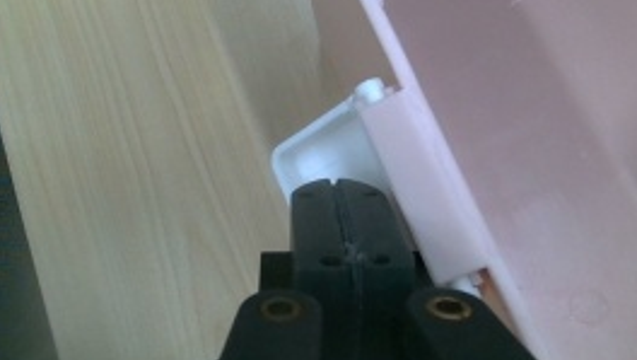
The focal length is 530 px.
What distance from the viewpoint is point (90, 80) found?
0.234 meters

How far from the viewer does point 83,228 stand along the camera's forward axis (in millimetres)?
222

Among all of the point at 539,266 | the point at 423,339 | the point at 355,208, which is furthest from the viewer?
the point at 539,266

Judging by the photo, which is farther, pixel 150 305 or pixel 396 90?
pixel 150 305

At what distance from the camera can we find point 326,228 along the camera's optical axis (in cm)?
8.7

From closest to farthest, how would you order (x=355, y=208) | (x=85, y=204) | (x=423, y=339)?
1. (x=423, y=339)
2. (x=355, y=208)
3. (x=85, y=204)

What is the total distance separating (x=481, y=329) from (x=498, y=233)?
14.7cm

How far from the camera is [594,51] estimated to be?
214 millimetres

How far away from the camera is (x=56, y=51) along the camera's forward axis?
0.782 ft

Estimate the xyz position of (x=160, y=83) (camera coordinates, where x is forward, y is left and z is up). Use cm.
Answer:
(23.1, 7.1, 4.3)

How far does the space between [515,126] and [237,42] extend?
0.121 metres

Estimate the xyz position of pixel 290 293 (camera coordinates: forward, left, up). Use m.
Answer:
(0.075, 0.004, -0.016)

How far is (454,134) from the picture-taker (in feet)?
0.698

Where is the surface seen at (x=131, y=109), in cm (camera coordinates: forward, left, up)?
(23.0, 8.4, 3.1)

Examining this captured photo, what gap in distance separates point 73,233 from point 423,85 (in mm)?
161

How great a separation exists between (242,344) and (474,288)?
0.035 meters

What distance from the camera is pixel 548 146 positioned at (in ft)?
0.687

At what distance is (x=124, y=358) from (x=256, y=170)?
9.6cm

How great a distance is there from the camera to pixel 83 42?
238 millimetres

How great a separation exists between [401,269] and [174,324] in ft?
0.521

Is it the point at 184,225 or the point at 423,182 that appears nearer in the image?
the point at 423,182

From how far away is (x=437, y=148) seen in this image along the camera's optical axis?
7.4 centimetres
